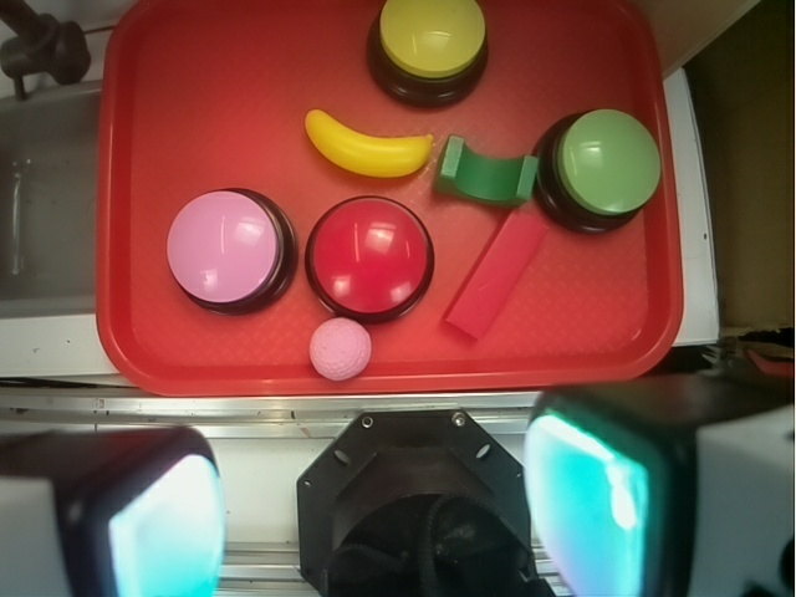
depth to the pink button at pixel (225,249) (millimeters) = 252
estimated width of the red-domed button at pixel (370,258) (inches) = 3.2
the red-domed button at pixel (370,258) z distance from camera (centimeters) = 25.9
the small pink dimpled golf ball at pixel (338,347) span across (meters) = 0.039
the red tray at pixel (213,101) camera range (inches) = 11.3
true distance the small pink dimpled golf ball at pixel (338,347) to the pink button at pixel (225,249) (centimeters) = 9.3
